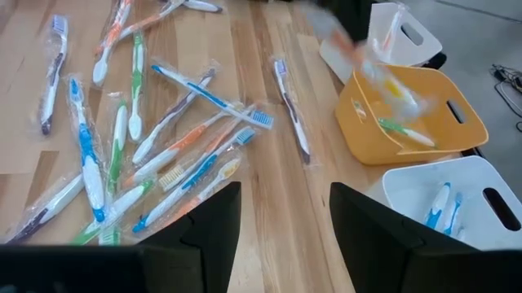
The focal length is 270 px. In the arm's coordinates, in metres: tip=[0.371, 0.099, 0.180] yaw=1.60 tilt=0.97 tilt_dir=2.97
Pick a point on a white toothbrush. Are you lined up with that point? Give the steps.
White toothbrush: at (91, 173)
Going straight down, the gripper lands at: (219, 268)
Error right in the picture: about -0.133 m
Error up in the picture: about 0.074 m
Picture right, in the arm's axes = (cos(yaw), sin(yaw)) = (cos(1.60), sin(1.60)) = (-0.029, 1.000)
Picture up, in the arm's axes = (-sin(yaw), cos(yaw)) = (-1.000, -0.029)
Move = error right * picture right + error up * picture up = -0.133 * (-0.029, 1.000) + 0.074 * (-1.000, -0.029) = (-0.070, -0.135) m
Target = tip + move = (0.371, 0.099) + (-0.070, -0.135) = (0.301, -0.036) m
Distance to move = sqrt((-0.070)^2 + (-0.135)^2) = 0.152 m
Lined up (within 0.02 m)? 0.152 >= 0.02, so no
